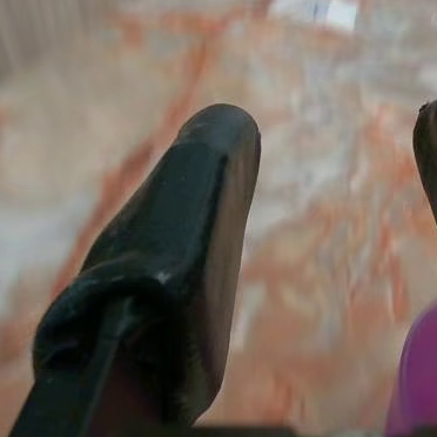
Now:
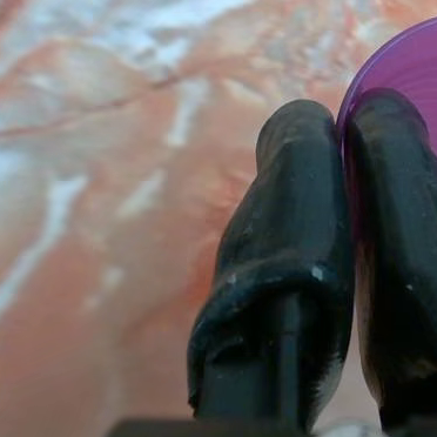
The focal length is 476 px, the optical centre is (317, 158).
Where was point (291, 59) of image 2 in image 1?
[337, 268]
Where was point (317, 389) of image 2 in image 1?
on the gripper
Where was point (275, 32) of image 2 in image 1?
[323, 242]
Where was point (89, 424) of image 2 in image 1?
out of view
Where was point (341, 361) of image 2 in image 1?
on the gripper
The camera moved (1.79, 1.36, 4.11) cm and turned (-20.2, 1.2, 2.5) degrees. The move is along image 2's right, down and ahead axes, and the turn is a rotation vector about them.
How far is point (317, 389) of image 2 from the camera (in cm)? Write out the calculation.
Same point in image 1: it moves with the camera, so can't triangulate
Depth ≈ 6.9 cm
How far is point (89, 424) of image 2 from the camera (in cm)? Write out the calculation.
Same point in image 1: out of view, so can't triangulate
Depth ≈ 13.5 cm
